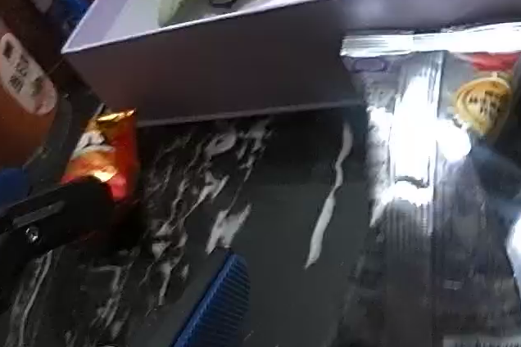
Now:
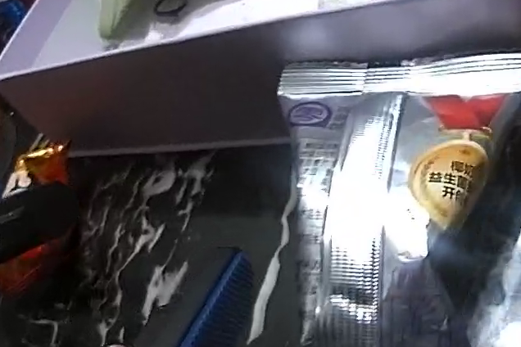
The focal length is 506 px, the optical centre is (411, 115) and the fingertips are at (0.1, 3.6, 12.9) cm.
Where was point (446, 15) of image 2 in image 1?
out of view
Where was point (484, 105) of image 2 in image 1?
[507, 57]
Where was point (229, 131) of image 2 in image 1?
[284, 99]
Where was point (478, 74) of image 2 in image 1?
[502, 35]
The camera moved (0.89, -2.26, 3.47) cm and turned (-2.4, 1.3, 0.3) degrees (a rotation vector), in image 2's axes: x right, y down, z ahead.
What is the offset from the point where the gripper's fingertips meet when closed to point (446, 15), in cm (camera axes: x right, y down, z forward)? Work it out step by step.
Same point in image 1: out of view, so can't triangulate
Estimated depth ≈ 12.7 cm
Right of the camera = (x - centre x) * depth / focal length = (446 - 411) * 12.7 / 506 = 0.9 cm
Down from the camera = (y - centre y) * depth / focal length = (15 - 115) * 12.7 / 506 = -2.5 cm
Offset = (right, down, depth) - fingertips = (0.9, -2.5, 12.7) - (0.1, 3.6, 12.9) = (0.8, -6.1, -0.2) cm
Would the fingertips close on that exact spot? no
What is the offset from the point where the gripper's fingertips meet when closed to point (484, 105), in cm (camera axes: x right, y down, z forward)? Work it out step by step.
Same point in image 1: (507, 57)
Lens distortion: small
With the camera's turn undone = (507, 57) rotated by (2.4, -1.3, -0.3) degrees = (495, 35)
Disparity in y = 35 - 105 = -70 px
Pixels from centre = 35 - 115 = -80 px
Depth = (focal length * move down - pixels from centre * move ahead) / disparity = (506 * (-2.26) - (-80) * 3.47) / (-70) = (-1143.56 - (-277.6)) / (-70) = -865.96 / (-70) = 12.4 cm
Right of the camera = (x - centre x) * depth / focal length = (484 - 411) * 12.4 / 506 = 1.8 cm
Down from the camera = (y - centre y) * depth / focal length = (105 - 115) * 12.4 / 506 = -0.2 cm
Offset = (right, down, depth) - fingertips = (1.8, -0.2, 12.4) - (0.1, 3.6, 12.9) = (1.7, -3.8, -0.5) cm
Would the fingertips close on that exact spot? no
